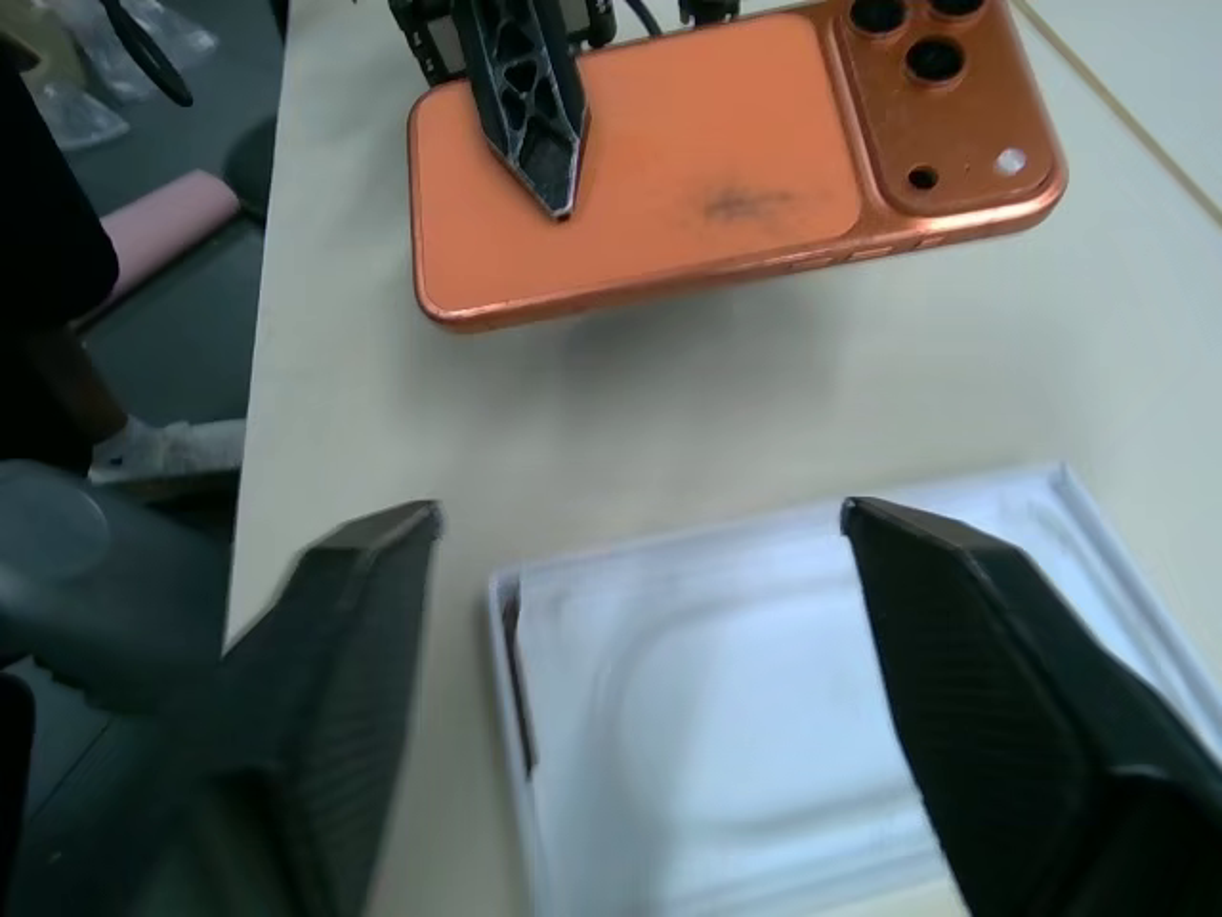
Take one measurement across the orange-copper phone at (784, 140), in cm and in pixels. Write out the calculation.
Actual size ≈ 14.0 cm
Edges: (411, 210), (1038, 94)
Size in the image = √((1038 - 411)² + (210 - 94)²) = 638 px
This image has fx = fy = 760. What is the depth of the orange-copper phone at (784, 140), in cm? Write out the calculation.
Distance from the camera = focal length × actual size / size in the image = 760 × 14.0 / 638 = 16.7 cm
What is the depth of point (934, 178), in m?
0.161
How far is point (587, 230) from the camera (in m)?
0.162
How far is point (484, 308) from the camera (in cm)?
16.3
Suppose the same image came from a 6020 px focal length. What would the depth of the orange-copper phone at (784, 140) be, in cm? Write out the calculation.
Distance from the camera = focal length × actual size / size in the image = 6020 × 14.0 / 638 = 132.1 cm
